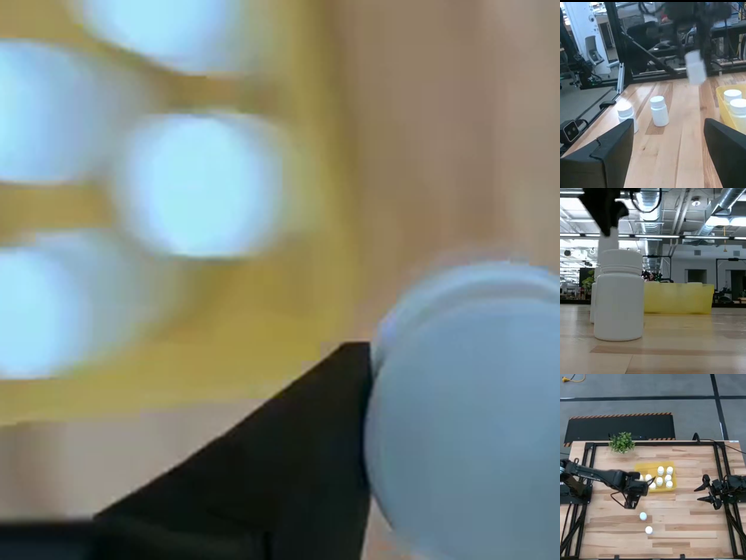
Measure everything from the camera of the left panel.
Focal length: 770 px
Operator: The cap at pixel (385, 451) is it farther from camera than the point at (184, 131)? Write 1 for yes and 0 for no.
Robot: 0
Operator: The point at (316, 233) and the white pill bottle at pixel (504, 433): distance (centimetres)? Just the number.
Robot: 16.9
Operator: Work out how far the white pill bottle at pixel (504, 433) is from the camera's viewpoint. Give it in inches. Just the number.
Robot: 3.5
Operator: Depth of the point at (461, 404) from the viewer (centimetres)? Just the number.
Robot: 8.9
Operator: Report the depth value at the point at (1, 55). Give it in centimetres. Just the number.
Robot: 20.4
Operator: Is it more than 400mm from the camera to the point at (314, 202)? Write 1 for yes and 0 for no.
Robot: 0
